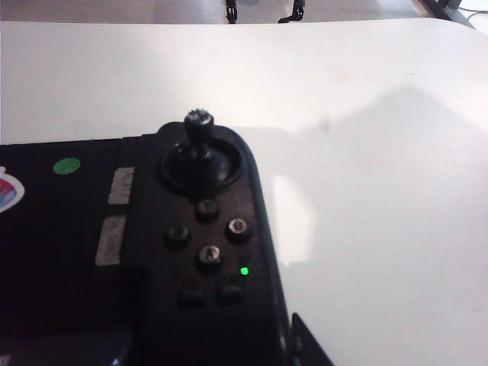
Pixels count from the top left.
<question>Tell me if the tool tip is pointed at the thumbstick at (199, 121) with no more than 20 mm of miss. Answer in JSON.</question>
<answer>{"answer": false}</answer>
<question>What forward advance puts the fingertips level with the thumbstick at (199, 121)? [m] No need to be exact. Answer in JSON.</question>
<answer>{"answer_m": 0.04}</answer>
